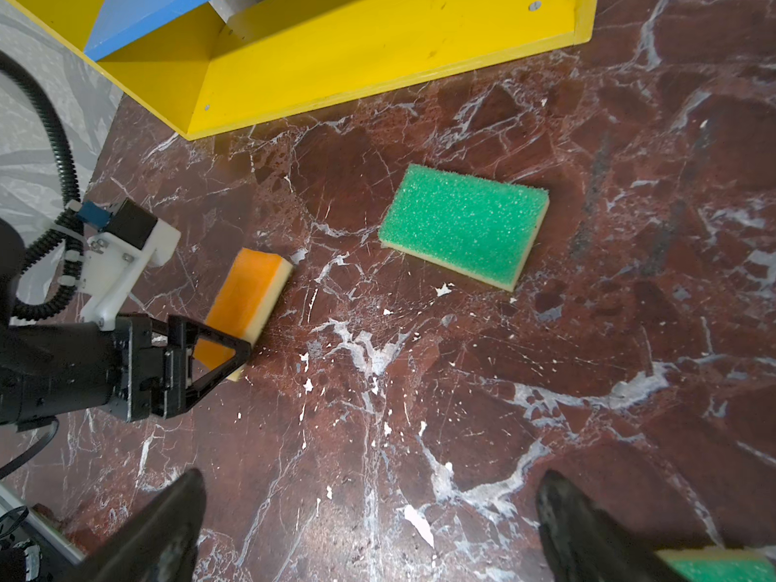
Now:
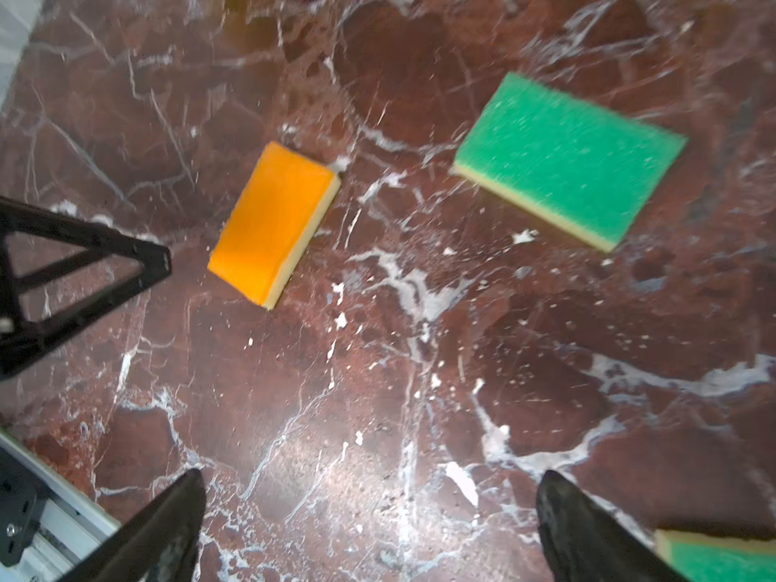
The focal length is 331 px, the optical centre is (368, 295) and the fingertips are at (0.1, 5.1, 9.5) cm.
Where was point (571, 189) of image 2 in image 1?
[466, 245]
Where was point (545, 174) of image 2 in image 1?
[445, 237]
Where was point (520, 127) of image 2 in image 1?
[422, 204]
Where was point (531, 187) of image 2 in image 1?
[436, 249]
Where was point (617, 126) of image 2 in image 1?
[494, 189]
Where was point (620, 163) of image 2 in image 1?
[499, 218]
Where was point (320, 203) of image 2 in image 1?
[272, 284]
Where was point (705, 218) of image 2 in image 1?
[585, 249]
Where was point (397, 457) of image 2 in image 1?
[362, 507]
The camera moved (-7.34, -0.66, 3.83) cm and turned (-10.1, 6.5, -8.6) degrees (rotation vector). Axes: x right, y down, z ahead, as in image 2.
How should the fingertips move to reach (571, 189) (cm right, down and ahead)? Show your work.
In image 1: (466, 245)
Lens distortion: small
With the camera's turn undone = (466, 245) rotated by (10.1, -6.5, 8.6) degrees = (440, 198)
Parallax in x = 440 - 571 = -131 px
Pixels from centre = 440 - 368 = 72 px
Depth = (focal length × move right - pixels from centre × move ahead) / parallax = (331 × (-7.34) - 72 × 3.83) / (-131) = (-2429.54 - 275.76) / (-131) = -2705.3 / (-131) = 20.7 cm
Right of the camera ≈ 12.7 cm
Down from the camera ≈ -6.2 cm
Offset = (right, down, depth) - fingertips = (12.7, -6.2, 20.7) - (0.1, 5.1, 9.5) = (12.6, -11.3, 11.2) cm
Between the fingers? no
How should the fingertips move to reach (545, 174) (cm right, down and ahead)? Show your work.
In image 1: (445, 237)
Lens distortion: small
With the camera's turn undone = (445, 237) rotated by (10.1, -6.5, 8.6) degrees = (421, 186)
Parallax in x = 421 - 545 = -124 px
Pixels from centre = 421 - 368 = 53 px
Depth = (focal length × move right - pixels from centre × move ahead) / parallax = (331 × (-7.34) - 53 × 3.83) / (-124) = (-2429.54 - 202.99) / (-124) = -2632.53 / (-124) = 21.2 cm
Right of the camera ≈ 11.4 cm
Down from the camera ≈ -7.3 cm
Offset = (right, down, depth) - fingertips = (11.4, -7.3, 21.2) - (0.1, 5.1, 9.5) = (11.3, -12.4, 11.7) cm
Between the fingers? no
